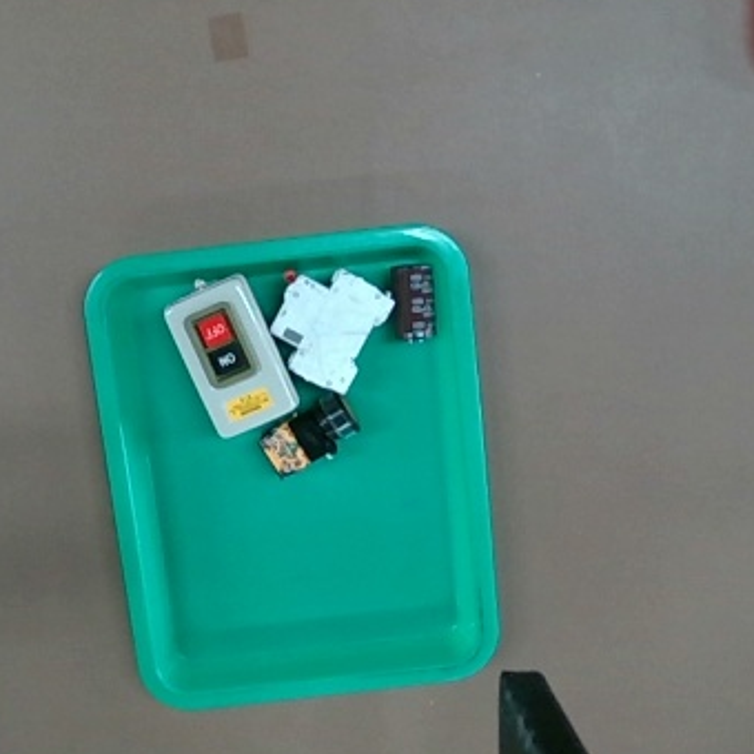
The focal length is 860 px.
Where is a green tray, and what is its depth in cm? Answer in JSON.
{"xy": [338, 577], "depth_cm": 64.6}
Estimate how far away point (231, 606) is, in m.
0.649
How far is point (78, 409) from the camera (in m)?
0.626
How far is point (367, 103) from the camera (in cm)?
59.7
